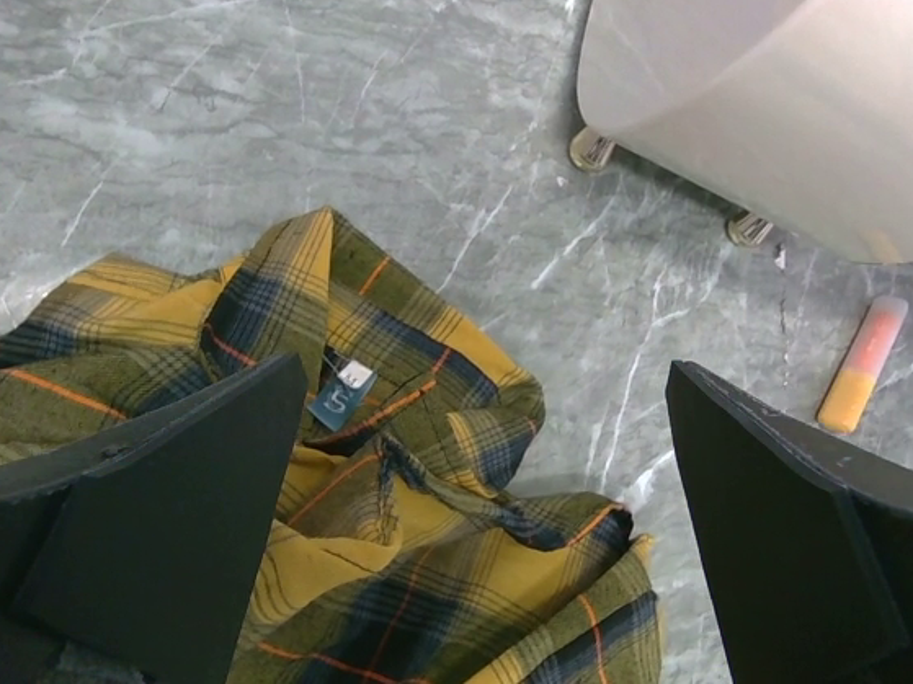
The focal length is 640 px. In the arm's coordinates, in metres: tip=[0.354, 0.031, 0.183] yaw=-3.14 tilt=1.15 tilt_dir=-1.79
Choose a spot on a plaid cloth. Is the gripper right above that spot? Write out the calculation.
Plaid cloth: pixel (407, 570)
Spot straight below the gripper: (356, 398)
Offset right in the image ≈ 0.031 m
Offset up in the image ≈ -0.073 m
Image right, in the arm's axes = (cos(yaw), sin(yaw)) = (cos(-3.14), sin(-3.14)) = (-1.000, -0.002)
Image up, in the arm's axes = (-sin(yaw), cos(yaw)) = (0.002, -1.000)
Move = offset right · image right + offset up · image up = 0.031 · (-1.000, -0.002) + (-0.073) · (0.002, -1.000) = (-0.031, 0.073) m
New position = tip + move = (0.354, 0.031) + (-0.031, 0.073) = (0.323, 0.104) m
Distance to move = √((-0.031)² + 0.073²) = 0.079 m
Lined up (within 0.02 m)? 0.079 ≥ 0.02, so no
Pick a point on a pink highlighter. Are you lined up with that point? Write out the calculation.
Pink highlighter: pixel (850, 390)
Spot straight below the gripper: (356, 398)
Offset right in the image ≈ 0.335 m
Offset up in the image ≈ 0.017 m
Image right, in the arm's axes = (cos(yaw), sin(yaw)) = (cos(-3.14), sin(-3.14)) = (-1.000, -0.002)
Image up, in the arm's axes = (-sin(yaw), cos(yaw)) = (0.002, -1.000)
Move = offset right · image right + offset up · image up = 0.335 · (-1.000, -0.002) + 0.017 · (0.002, -1.000) = (-0.335, -0.018) m
New position = tip + move = (0.354, 0.031) + (-0.335, -0.018) = (0.019, 0.013) m
Distance to move = √((-0.335)² + (-0.018)²) = 0.335 m
Lined up (within 0.02 m)? 0.335 ≥ 0.02, so no
